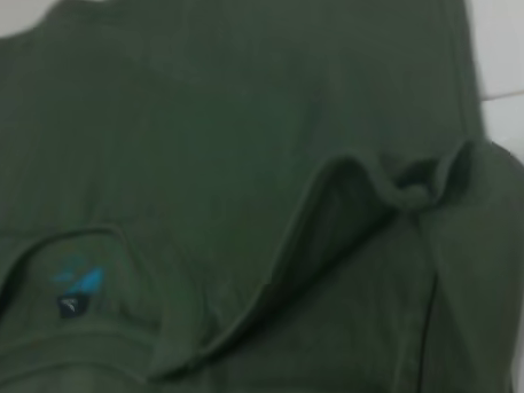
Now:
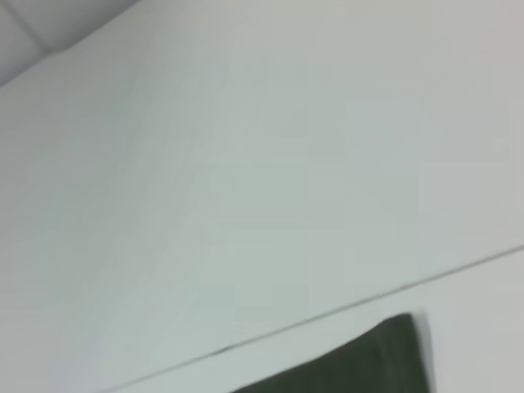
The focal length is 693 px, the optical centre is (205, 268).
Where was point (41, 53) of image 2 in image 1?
out of view
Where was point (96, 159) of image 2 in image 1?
out of view
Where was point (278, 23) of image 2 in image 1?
out of view
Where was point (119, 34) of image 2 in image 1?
out of view
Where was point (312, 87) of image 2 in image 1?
out of view
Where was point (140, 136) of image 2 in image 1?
out of view
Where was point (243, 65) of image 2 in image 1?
out of view
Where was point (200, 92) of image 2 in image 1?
out of view
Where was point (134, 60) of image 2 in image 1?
out of view
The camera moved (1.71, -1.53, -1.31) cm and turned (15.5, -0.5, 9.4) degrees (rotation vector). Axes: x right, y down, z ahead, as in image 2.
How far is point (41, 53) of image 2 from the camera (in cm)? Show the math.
Match in image 1: out of view, so can't triangulate
Depth by eye ≈ 96.9 cm
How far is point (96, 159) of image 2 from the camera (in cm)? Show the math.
Match in image 1: out of view, so can't triangulate
Depth by eye ≈ 68.4 cm
